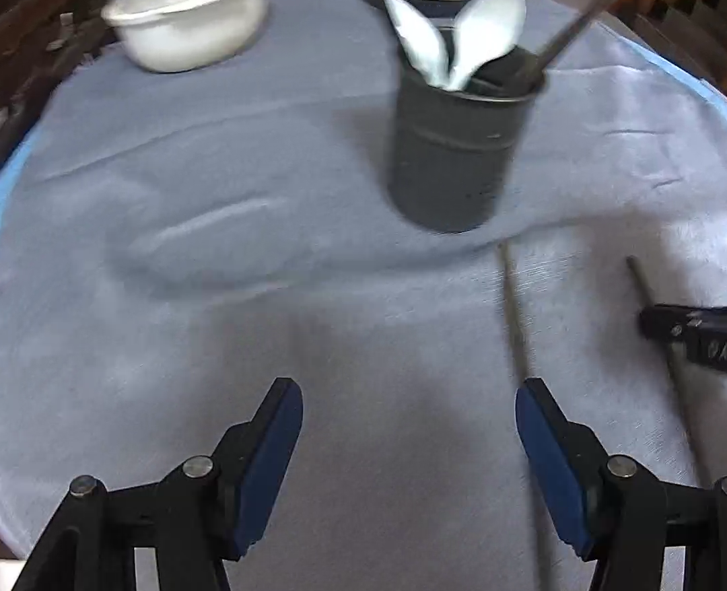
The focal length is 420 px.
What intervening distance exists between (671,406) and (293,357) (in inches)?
8.67

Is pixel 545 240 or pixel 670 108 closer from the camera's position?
pixel 545 240

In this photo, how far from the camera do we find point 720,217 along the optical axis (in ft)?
0.878

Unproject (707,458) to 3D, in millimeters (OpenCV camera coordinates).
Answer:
(204, 104, 171)

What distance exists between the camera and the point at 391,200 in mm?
259

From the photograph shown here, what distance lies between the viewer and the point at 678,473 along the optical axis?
16.9 cm

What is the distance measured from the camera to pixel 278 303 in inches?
8.75

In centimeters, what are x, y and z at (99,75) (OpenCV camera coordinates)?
(-31.9, -24.9, 36.1)

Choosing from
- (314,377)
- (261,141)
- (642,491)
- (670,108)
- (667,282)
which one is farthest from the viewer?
(670,108)

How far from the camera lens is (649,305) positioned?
209 millimetres

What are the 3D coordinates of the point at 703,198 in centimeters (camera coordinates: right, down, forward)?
(31.0, -8.8, 27.8)

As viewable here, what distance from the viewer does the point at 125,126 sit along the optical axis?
307 millimetres

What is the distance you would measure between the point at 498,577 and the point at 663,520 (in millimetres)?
135

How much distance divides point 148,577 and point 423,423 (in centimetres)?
16.3

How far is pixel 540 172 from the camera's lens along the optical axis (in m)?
0.280

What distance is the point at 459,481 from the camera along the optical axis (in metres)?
0.178

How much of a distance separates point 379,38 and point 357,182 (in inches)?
9.04

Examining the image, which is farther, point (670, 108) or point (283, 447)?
point (670, 108)

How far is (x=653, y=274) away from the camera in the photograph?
23.6cm

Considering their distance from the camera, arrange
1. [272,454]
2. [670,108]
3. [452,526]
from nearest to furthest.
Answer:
[272,454]
[452,526]
[670,108]

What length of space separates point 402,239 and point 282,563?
189mm

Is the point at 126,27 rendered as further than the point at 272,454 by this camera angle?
Yes

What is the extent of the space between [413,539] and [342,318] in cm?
11.8
